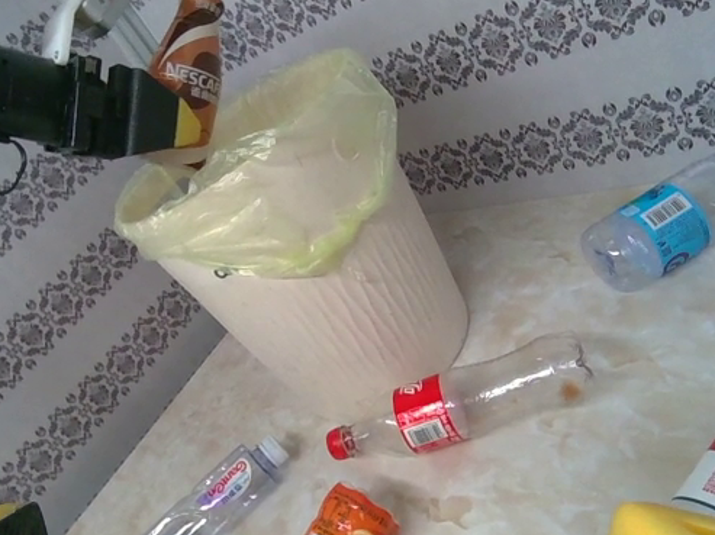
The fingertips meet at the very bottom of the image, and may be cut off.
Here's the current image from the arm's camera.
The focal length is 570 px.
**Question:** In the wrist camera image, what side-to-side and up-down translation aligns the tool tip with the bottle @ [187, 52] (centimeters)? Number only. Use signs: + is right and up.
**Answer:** (-10.3, 6.5)

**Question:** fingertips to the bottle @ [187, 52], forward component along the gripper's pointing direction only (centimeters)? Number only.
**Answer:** 41.0

